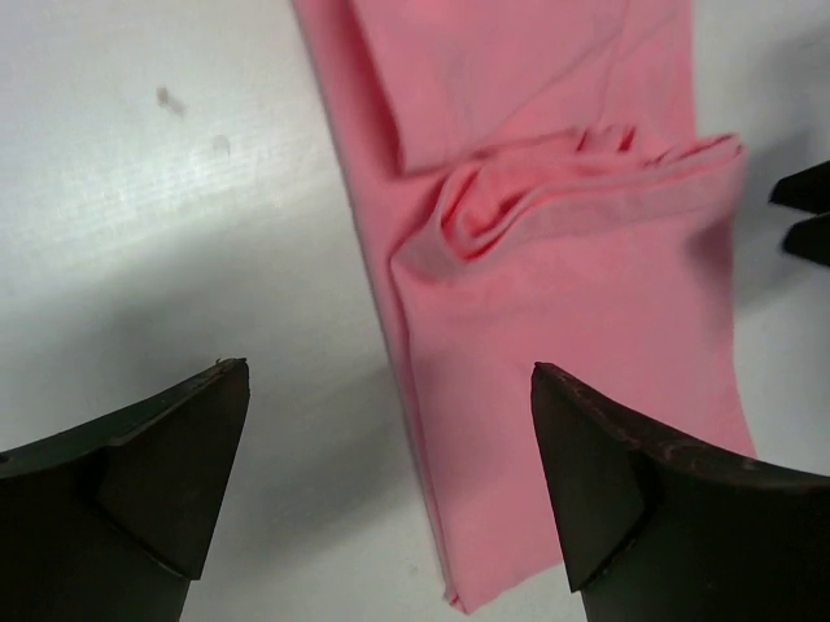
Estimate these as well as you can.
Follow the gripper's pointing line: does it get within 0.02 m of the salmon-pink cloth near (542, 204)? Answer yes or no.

No

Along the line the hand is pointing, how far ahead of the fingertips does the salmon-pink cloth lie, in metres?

~0.079 m

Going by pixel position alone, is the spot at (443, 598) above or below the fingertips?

Below

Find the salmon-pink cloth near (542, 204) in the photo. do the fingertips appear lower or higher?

Lower

